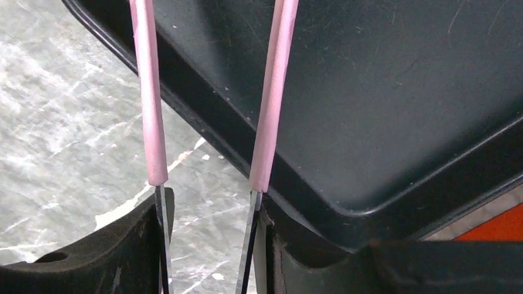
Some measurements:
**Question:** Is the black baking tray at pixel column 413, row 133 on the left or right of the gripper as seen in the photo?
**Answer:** To reach the black baking tray at pixel column 413, row 133, the hand has to go right.

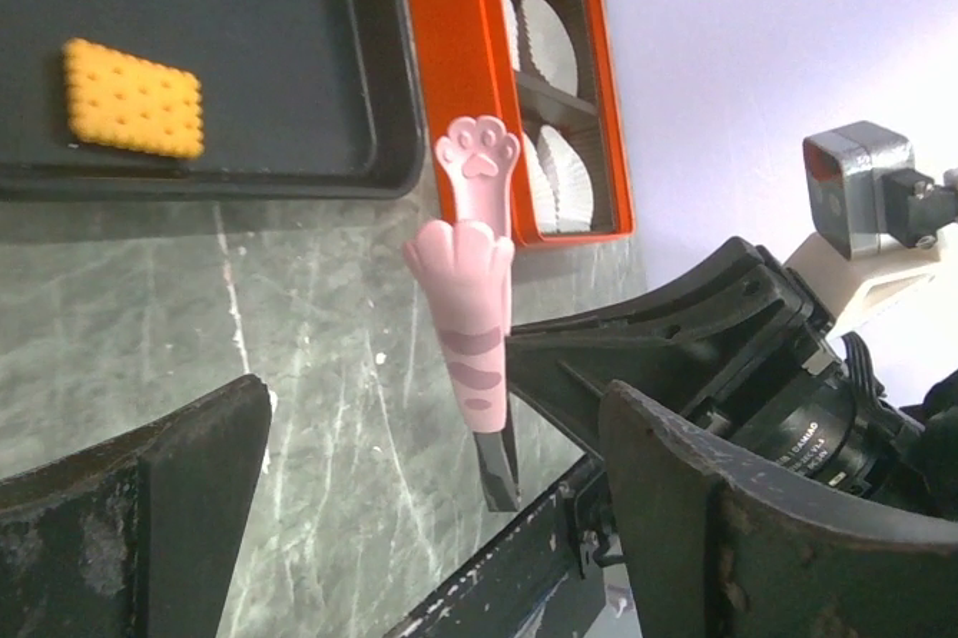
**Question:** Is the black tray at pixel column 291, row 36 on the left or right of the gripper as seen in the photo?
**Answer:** To reach the black tray at pixel column 291, row 36, the hand has to go left.

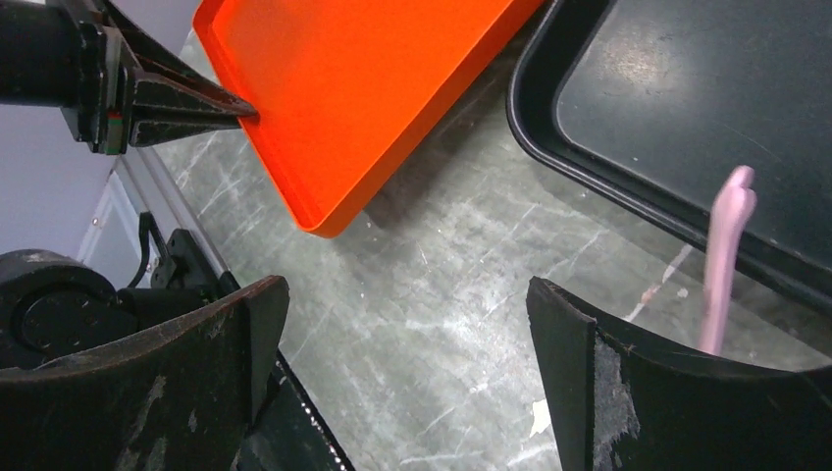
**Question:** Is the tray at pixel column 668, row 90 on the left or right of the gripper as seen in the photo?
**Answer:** To reach the tray at pixel column 668, row 90, the hand has to go right.

